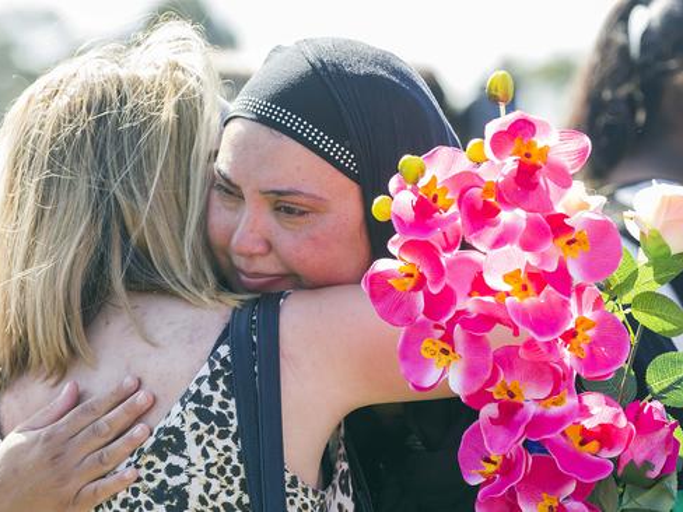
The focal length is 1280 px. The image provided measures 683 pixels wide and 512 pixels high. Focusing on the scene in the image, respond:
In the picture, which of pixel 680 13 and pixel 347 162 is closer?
pixel 347 162

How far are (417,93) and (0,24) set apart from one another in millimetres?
63643

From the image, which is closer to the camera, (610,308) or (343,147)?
(610,308)

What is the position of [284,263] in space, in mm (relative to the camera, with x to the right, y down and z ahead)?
(-110, 15, 2473)

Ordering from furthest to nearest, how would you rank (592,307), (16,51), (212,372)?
(16,51) > (212,372) > (592,307)

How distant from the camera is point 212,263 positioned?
257 cm

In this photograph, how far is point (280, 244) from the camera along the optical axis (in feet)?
8.03

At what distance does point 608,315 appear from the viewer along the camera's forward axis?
179cm

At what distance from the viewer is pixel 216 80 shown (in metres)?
2.74

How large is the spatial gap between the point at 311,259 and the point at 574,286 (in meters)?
0.77

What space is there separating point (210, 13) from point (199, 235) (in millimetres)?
2151

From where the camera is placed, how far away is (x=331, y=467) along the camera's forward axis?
2.40 m

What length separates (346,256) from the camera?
2466mm

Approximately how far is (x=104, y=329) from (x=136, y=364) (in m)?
0.12

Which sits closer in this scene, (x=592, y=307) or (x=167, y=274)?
(x=592, y=307)

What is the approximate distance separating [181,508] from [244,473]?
5.3 inches

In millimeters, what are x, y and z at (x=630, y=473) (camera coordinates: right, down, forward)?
(433, 326, 1925)

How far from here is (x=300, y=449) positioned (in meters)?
2.22

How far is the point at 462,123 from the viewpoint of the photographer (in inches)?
187

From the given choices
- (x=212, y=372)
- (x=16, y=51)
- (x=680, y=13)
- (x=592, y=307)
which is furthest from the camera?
(x=16, y=51)

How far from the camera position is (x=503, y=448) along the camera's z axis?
1795mm

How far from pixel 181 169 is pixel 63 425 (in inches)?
22.5

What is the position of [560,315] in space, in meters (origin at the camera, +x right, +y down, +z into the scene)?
(0.29, 0.08, 1.72)
